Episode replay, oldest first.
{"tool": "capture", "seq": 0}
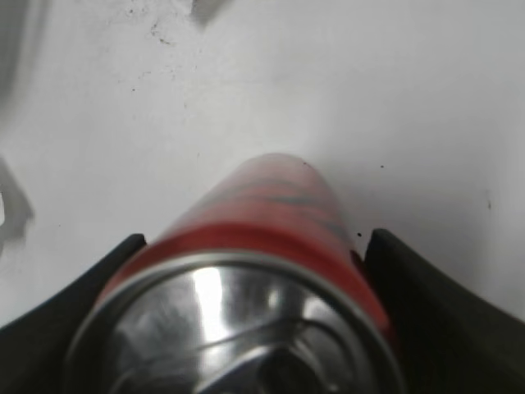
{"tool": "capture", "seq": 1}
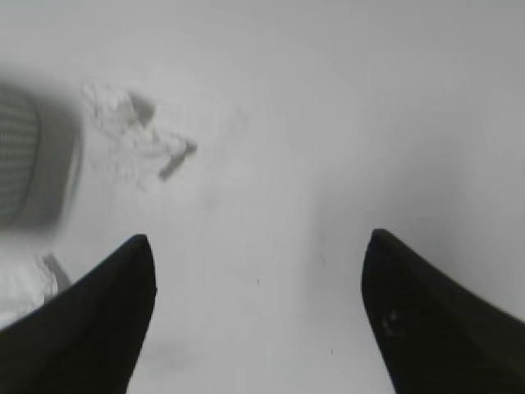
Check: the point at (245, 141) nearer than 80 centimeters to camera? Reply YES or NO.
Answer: YES.
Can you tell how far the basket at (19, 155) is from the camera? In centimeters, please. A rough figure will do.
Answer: 33 centimeters.
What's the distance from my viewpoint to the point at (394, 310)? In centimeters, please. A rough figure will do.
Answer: 10 centimeters.
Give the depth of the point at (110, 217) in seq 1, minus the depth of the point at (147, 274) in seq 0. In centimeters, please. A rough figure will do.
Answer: 30 centimeters.
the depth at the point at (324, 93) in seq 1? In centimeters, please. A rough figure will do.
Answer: 35 centimeters.
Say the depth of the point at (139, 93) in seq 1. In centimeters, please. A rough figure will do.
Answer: 36 centimeters.
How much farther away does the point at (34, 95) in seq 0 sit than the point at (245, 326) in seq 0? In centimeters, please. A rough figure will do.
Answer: 14 centimeters.
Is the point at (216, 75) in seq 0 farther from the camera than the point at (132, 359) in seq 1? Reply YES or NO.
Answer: YES.
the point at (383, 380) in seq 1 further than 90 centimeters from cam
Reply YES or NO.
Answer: NO.
